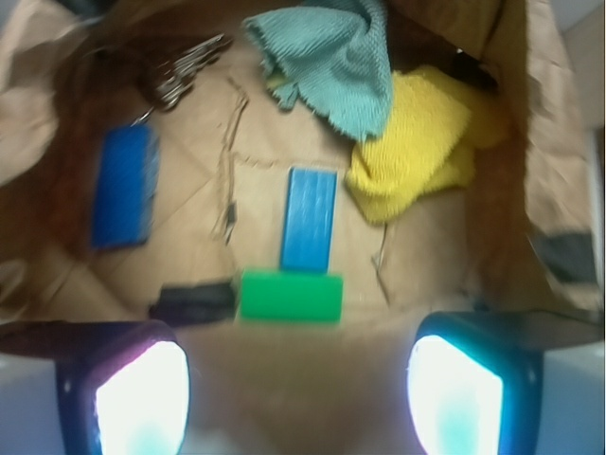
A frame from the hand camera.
Lengthwise, the blue block comes in at around six centimetres.
Measured from the camera, the darker fuzzy blue slab is eighteen centimetres away.
Width-wise, the blue block comes in at three centimetres.
From the viewpoint of this photo, the yellow cloth seen at (412,142) is seventeen centimetres away.
Relative to the camera, the teal cloth seen at (331,57) sits at a depth of seventeen centimetres.
